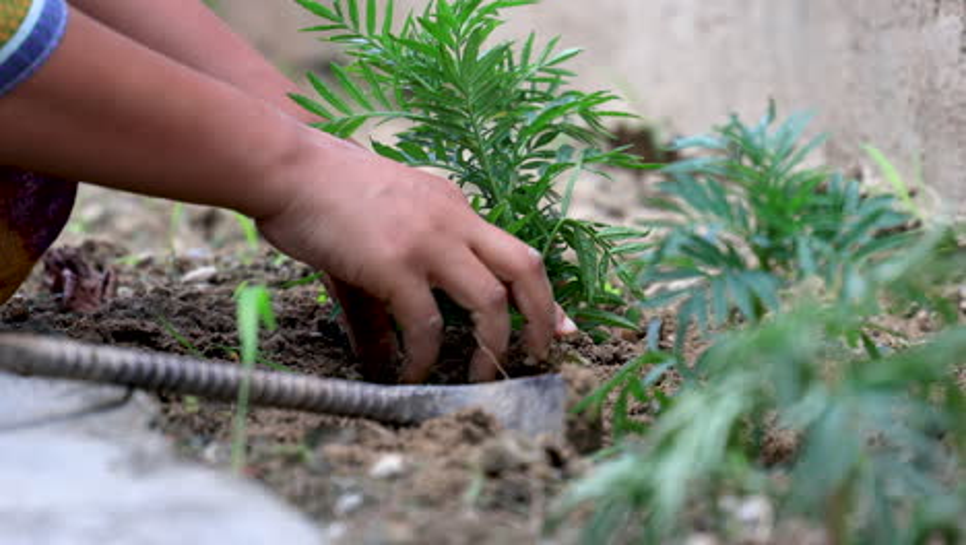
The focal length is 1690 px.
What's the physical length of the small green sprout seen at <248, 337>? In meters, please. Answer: Approx. 0.085 metres.
